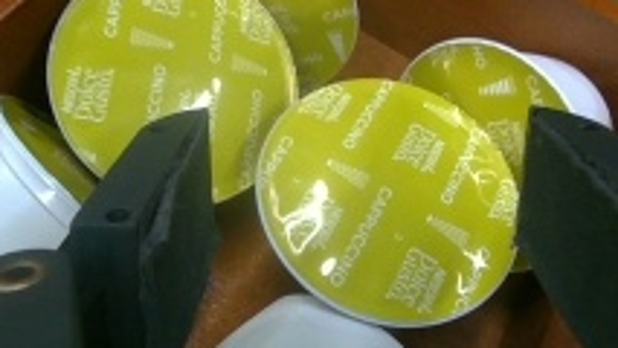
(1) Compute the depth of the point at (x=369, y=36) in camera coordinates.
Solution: About 182 mm
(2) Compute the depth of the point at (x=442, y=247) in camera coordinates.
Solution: About 120 mm
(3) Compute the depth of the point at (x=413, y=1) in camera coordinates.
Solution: About 162 mm
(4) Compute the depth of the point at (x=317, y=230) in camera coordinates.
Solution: About 118 mm
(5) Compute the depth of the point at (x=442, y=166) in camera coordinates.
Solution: About 127 mm
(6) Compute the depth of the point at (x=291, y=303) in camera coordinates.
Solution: About 117 mm
